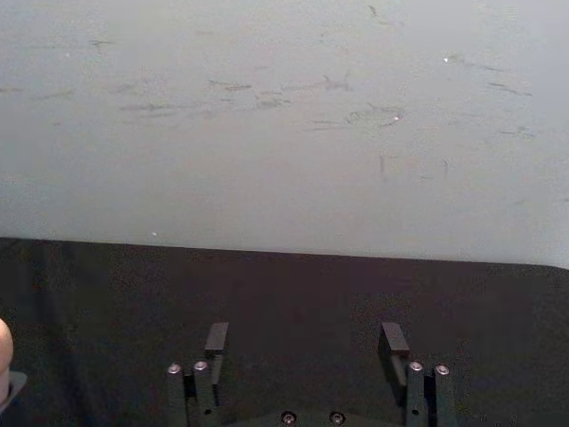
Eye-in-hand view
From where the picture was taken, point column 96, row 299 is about 353 mm away.
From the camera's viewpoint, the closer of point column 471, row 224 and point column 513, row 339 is point column 513, row 339.
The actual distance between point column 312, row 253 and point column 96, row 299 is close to 228 mm.
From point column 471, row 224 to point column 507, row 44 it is 175 mm.
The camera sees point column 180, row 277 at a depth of 382 mm.
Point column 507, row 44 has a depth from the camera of 309 mm.
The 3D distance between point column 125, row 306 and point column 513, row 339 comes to 343 mm.
